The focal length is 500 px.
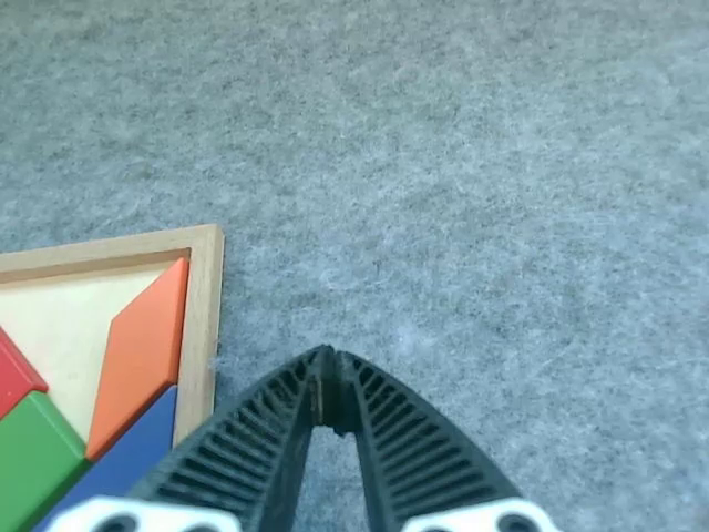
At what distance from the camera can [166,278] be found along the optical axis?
0.621 feet

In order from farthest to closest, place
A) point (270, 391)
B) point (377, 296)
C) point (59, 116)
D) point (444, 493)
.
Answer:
point (59, 116) → point (377, 296) → point (270, 391) → point (444, 493)

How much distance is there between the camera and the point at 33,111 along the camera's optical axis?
26.1 cm

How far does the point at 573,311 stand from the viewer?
170 mm

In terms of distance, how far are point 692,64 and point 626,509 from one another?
0.183m

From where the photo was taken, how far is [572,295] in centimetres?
17.3

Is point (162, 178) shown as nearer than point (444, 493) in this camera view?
No

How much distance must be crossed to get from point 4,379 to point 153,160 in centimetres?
10.9

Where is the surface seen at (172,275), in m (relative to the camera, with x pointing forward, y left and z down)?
(0.190, 0.075, 0.003)

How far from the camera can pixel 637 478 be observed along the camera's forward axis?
0.476 ft

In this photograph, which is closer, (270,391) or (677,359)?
(270,391)

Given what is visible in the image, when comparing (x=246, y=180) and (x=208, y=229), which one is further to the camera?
(x=246, y=180)

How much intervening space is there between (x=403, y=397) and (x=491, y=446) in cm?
6.4

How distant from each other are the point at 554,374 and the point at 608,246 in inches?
2.08

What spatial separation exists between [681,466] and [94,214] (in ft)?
0.786

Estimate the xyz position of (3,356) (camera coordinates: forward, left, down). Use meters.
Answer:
(0.183, 0.134, 0.033)

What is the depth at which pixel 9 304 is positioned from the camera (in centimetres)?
20.3

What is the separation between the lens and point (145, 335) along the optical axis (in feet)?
0.588

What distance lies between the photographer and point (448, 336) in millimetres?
173

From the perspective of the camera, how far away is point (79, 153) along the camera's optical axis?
24.1 cm

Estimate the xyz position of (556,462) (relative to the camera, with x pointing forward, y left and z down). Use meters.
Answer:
(0.150, -0.056, 0.059)

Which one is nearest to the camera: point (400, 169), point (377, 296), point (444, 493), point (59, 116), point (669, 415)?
point (444, 493)
